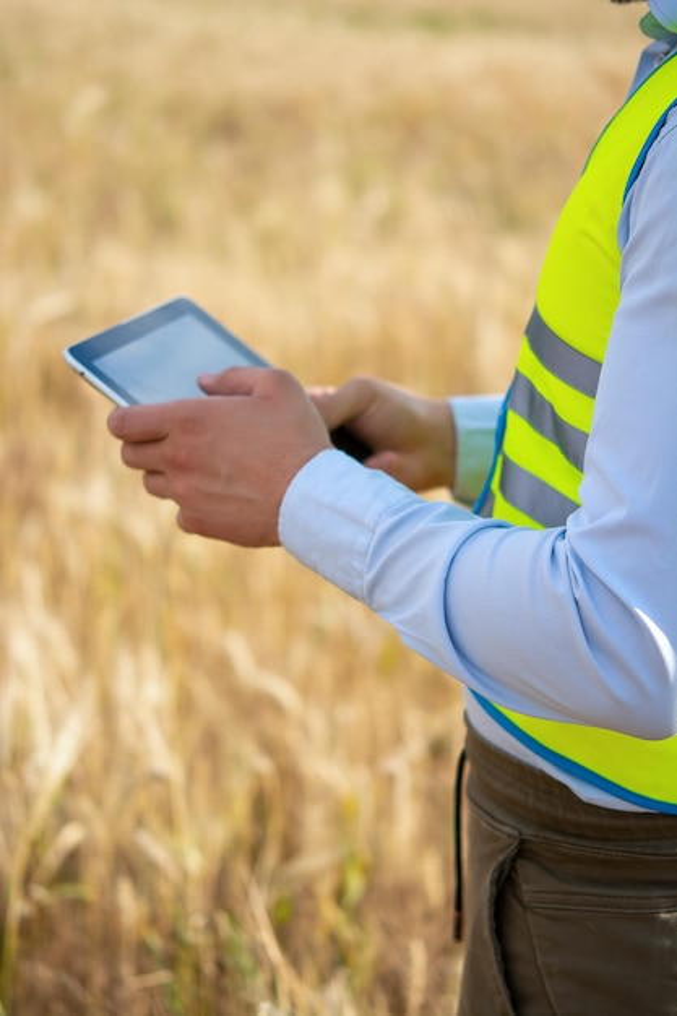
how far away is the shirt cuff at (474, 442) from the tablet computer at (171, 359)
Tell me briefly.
The distance is about 0.8 ft.
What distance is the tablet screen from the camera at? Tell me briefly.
Looks like 4.3 ft.
